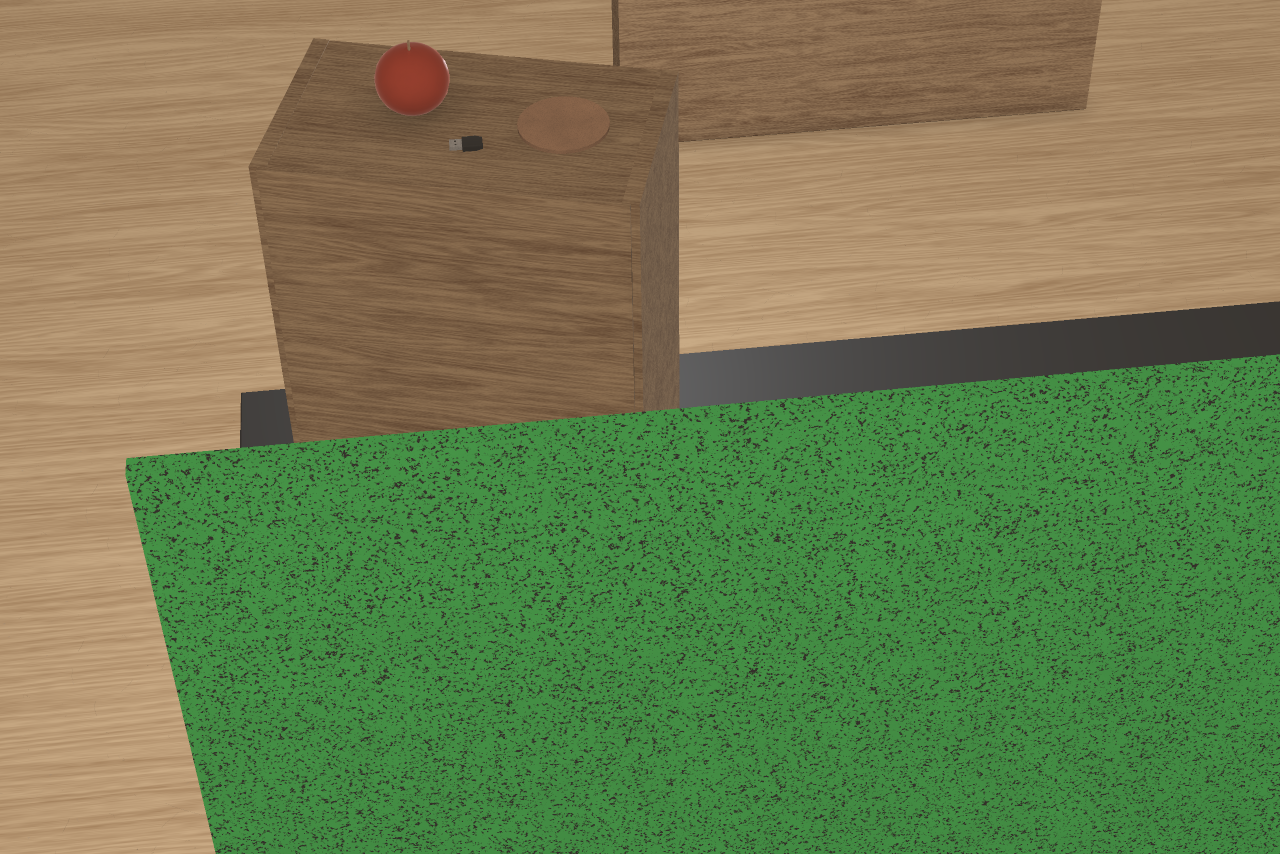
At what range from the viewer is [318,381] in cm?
227.4

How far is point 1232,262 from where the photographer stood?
13.038ft

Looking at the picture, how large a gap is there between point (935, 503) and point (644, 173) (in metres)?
0.41

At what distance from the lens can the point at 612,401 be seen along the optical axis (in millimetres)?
2220

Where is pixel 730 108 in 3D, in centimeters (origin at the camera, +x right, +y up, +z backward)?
(17.0, 59.8, -421.7)

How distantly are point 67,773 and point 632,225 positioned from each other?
152.6cm

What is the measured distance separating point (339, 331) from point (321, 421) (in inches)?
5.15

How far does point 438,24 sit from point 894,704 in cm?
266.7

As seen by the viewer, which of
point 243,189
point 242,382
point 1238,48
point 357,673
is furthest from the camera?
point 1238,48

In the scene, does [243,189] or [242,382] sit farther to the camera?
[243,189]

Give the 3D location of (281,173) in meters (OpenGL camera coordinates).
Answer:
(-0.335, 0.237, -2.097)

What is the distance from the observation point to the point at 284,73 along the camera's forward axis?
4.45 metres

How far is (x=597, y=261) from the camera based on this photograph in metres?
2.10

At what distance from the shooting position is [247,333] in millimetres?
3870

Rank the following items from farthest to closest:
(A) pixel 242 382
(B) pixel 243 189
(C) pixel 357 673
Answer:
(B) pixel 243 189 → (A) pixel 242 382 → (C) pixel 357 673

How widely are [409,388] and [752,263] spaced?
5.918ft

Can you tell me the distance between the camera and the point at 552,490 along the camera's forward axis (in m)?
1.97

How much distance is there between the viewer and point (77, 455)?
365.3cm

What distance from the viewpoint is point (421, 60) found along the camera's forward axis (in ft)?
6.95

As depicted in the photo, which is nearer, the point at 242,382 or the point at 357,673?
the point at 357,673

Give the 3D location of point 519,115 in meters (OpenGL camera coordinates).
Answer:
(-0.116, 0.299, -2.157)

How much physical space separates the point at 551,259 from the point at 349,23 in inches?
102.52
